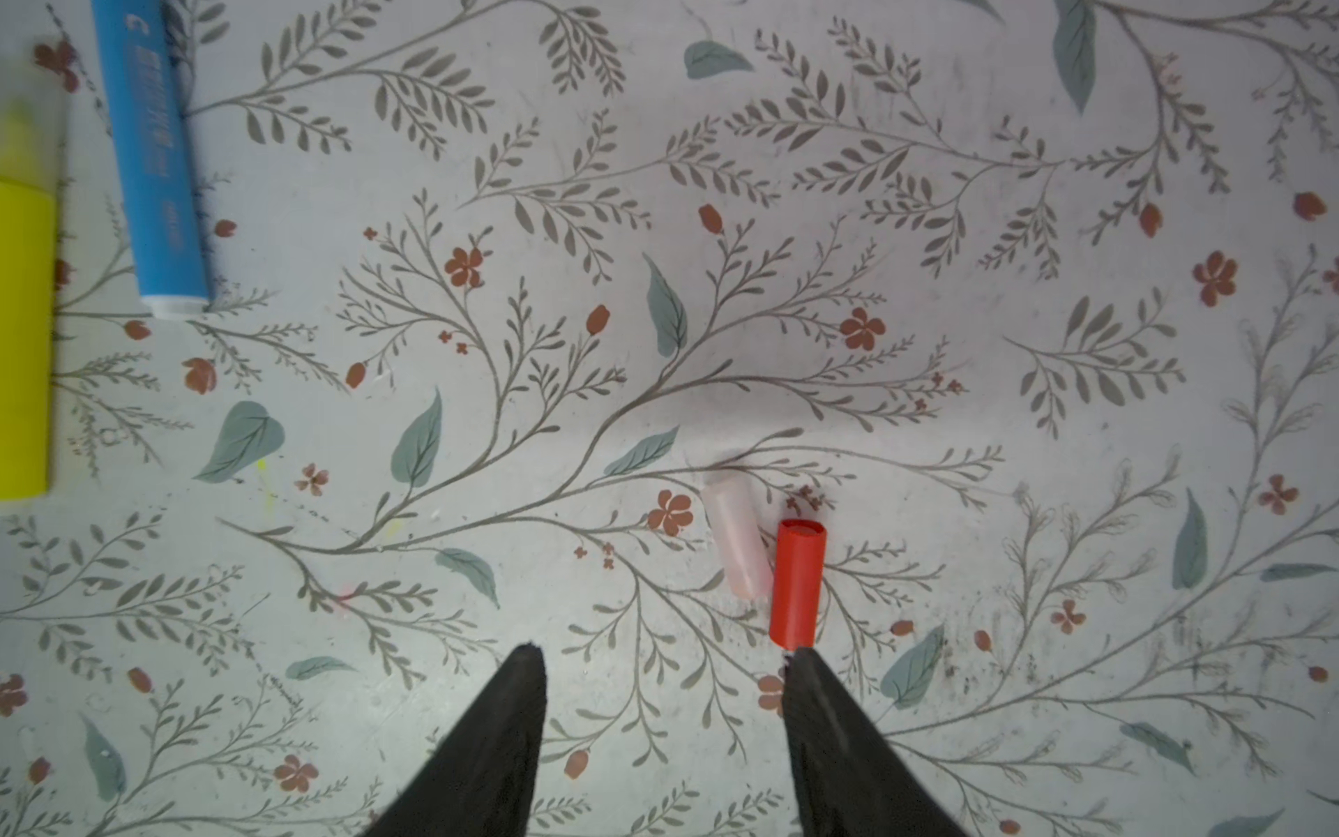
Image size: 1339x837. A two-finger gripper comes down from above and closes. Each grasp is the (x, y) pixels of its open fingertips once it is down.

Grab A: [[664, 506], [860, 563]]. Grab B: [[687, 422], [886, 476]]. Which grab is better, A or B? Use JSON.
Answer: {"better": "A", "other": "misses"}

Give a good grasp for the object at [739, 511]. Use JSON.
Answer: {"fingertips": [[683, 615], [860, 481]]}

